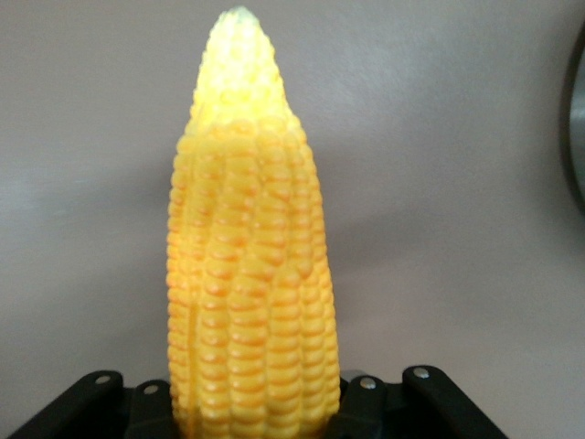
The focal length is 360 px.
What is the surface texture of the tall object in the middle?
Bumpy, in rows
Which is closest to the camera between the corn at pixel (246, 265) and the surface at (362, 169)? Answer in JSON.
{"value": "corn at pixel (246, 265)"}
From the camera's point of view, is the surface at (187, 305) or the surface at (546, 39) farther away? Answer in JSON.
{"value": "surface at (546, 39)"}
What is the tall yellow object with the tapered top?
An ear of corn
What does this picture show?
A yellow ear of corn stands upright between black gripper parts against a plain grey surface.
